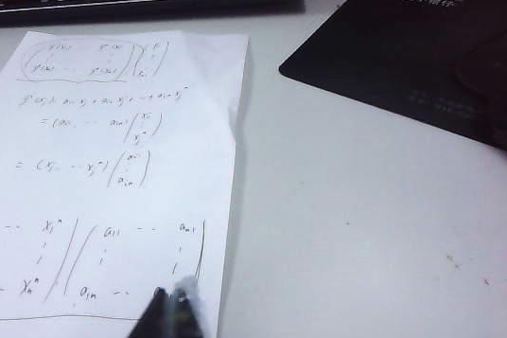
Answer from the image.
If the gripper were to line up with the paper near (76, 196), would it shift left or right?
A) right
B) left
B
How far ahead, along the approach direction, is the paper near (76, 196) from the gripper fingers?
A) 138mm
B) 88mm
A
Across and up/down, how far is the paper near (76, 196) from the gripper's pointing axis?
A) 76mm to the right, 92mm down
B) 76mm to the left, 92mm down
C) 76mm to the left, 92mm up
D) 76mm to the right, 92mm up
B
